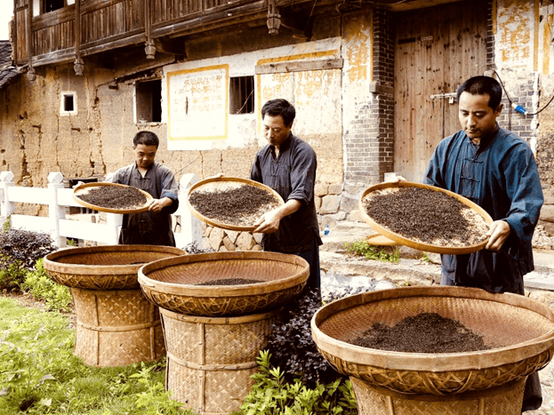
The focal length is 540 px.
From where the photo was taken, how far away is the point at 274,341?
3090 millimetres

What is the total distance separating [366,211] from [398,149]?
18.9 feet

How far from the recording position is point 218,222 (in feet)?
10.6

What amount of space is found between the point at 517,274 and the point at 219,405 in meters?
1.77

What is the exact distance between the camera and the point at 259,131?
9.23 metres

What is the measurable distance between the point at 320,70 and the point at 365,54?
2.63 ft

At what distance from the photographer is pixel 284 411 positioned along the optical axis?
2.89m

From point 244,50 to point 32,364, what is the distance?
273 inches

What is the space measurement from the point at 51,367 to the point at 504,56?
6.08m

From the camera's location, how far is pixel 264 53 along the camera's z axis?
8983 millimetres

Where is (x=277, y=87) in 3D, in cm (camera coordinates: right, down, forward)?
(0, -196, 884)

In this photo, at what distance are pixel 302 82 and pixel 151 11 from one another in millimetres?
3350

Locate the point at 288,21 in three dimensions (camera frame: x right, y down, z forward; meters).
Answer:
(0.17, -2.74, 8.01)

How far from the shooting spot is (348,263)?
21.6 feet

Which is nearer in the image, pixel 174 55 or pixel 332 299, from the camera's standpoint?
pixel 332 299

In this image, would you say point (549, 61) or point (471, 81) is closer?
point (471, 81)

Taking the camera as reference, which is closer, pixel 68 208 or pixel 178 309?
pixel 178 309

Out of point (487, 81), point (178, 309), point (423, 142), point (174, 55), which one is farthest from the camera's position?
point (174, 55)

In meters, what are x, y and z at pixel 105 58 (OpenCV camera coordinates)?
(-3.71, -3.23, 11.69)

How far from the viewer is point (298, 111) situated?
870 cm

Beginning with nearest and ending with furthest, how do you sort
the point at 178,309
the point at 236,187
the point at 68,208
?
the point at 178,309
the point at 236,187
the point at 68,208

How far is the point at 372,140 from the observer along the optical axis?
791 cm

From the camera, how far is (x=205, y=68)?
9901 millimetres
